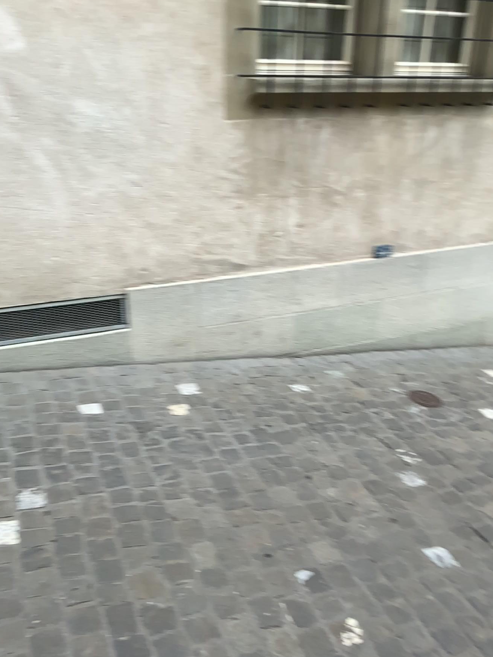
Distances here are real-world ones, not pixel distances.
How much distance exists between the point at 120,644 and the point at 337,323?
231 cm

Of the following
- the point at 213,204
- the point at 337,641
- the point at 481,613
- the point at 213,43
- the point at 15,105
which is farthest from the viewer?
the point at 213,204

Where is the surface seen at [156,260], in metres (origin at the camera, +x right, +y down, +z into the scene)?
(-0.46, -0.35, 3.05)

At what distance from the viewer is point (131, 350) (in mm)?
3186

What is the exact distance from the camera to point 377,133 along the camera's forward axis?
3273mm

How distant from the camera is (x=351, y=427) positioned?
2.96 metres

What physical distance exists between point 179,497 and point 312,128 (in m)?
2.00

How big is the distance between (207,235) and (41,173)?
863 mm

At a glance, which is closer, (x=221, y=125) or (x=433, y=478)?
(x=433, y=478)

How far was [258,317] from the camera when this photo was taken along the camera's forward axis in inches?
134

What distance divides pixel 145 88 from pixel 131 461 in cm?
164

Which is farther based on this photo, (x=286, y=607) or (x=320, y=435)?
(x=320, y=435)

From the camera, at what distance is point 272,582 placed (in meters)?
1.97

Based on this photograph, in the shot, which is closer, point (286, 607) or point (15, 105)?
point (286, 607)

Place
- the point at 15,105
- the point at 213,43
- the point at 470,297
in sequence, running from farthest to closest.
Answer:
the point at 470,297, the point at 213,43, the point at 15,105

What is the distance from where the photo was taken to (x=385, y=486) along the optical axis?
2.55 meters

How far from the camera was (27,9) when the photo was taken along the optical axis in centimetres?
241

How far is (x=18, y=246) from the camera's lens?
276 centimetres

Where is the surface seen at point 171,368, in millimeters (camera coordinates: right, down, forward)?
(-409, 214, 3240)

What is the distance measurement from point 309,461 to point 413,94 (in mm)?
1977

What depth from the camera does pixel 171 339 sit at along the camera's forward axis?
326cm

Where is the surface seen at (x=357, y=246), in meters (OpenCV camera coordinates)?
(0.63, -0.46, 3.38)

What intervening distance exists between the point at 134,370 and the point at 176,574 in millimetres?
1369
